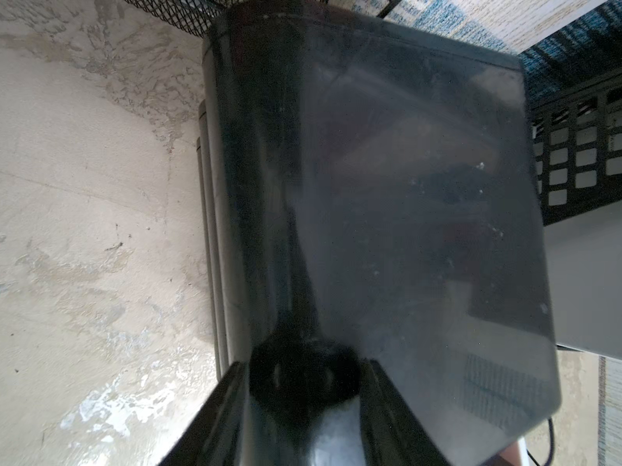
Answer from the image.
The real-world distance between pixel (537, 49) and pixel (118, 135) is approximately 0.44m.
Seen from the camera, pixel (96, 286) lies at a depth of 0.20m.
The range from the camera to pixel (106, 303) is 0.21m.
Looking at pixel (118, 135) and pixel (537, 49), the one further back is pixel (537, 49).
Of pixel (181, 375) and pixel (312, 364), the shallower in depth is pixel (312, 364).
